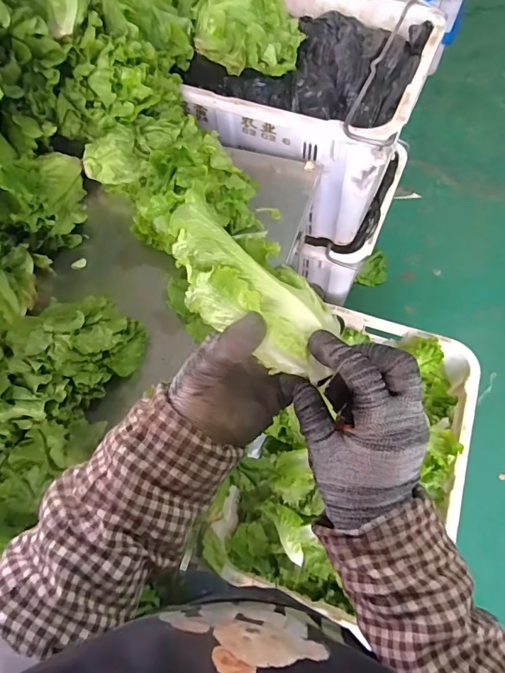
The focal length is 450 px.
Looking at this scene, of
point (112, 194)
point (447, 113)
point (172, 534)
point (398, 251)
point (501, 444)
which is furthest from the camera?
point (447, 113)

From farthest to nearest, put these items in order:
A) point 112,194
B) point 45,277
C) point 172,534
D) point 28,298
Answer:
point 112,194 > point 45,277 > point 28,298 > point 172,534

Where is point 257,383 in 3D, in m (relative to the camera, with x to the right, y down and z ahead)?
(0.004, 0.035, 0.342)

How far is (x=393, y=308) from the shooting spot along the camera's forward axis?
1.760 metres

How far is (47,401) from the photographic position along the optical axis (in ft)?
1.756

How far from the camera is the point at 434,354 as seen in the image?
111.2 centimetres

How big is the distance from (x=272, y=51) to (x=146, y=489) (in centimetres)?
86.6

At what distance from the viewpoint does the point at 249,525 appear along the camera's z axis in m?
1.057

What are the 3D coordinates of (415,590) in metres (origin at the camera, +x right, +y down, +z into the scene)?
(0.098, 0.152, 0.279)

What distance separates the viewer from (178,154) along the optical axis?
666 mm

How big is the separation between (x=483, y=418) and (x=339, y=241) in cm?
81.8

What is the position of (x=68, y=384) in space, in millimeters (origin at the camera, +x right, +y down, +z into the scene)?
(-227, 58, 559)

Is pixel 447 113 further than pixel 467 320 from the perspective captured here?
Yes

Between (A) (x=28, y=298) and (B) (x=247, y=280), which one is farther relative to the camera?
(A) (x=28, y=298)

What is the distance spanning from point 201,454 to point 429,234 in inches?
64.54

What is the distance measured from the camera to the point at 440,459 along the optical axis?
99.5 centimetres

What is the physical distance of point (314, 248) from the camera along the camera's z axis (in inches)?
42.22

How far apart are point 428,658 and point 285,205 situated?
2.178 ft

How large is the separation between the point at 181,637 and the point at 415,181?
2.005 metres

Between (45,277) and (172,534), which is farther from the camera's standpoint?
(45,277)

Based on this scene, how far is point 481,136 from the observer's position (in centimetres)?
193.9

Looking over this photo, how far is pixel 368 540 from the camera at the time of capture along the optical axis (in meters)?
0.286

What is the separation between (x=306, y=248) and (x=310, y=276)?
0.135 metres
